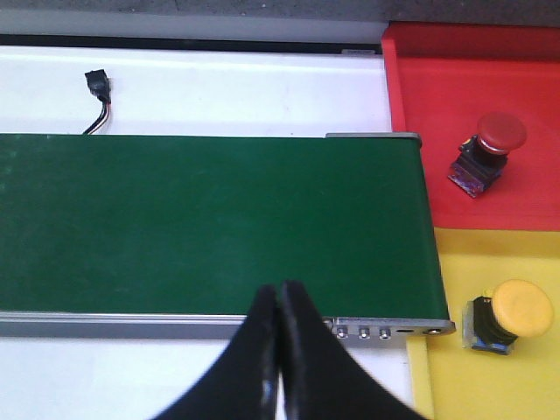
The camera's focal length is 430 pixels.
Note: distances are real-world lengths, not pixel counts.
- Distance (point column 223, row 238, point column 412, row 265): 13.5 cm
- d(point column 250, row 304, point column 332, row 151): 13.9 cm
- point column 412, row 265 range from camera: 30.3 cm
- far object point column 208, row 54 vs point column 223, row 238: point column 208, row 54
- depth to point column 228, row 157: 34.7 cm
- point column 250, row 304 observed depth: 29.0 cm
